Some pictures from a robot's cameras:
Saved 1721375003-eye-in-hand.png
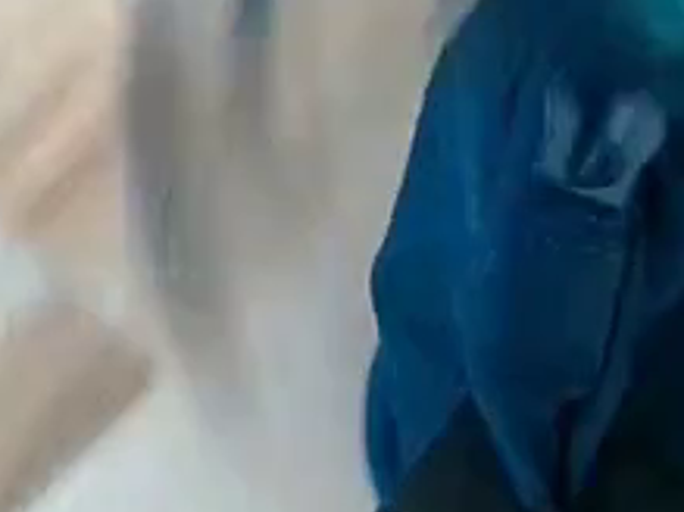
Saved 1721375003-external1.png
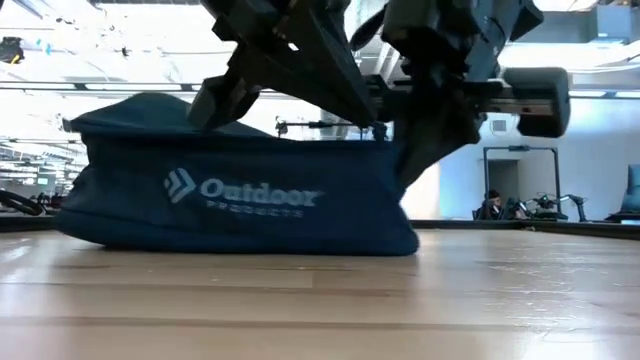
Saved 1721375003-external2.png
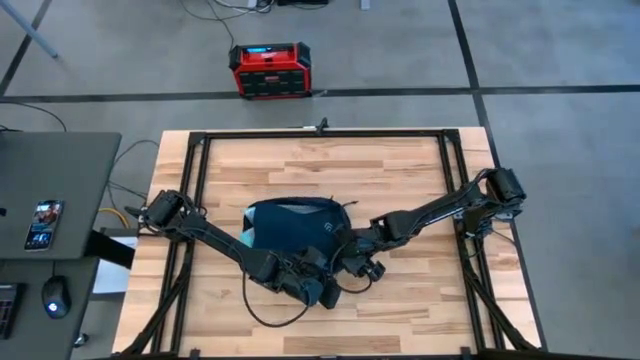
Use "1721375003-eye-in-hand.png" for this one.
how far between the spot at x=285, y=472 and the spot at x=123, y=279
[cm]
The distance is about 3.8 cm.
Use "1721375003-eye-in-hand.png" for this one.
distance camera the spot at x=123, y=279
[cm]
15.6 cm from the camera.
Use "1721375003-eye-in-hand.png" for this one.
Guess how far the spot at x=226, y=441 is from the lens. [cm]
That's 15.6 cm.
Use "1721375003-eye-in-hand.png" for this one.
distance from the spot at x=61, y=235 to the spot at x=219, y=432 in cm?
About 3.8 cm.
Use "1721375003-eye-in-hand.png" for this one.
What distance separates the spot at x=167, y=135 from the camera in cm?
15.8 cm from the camera.
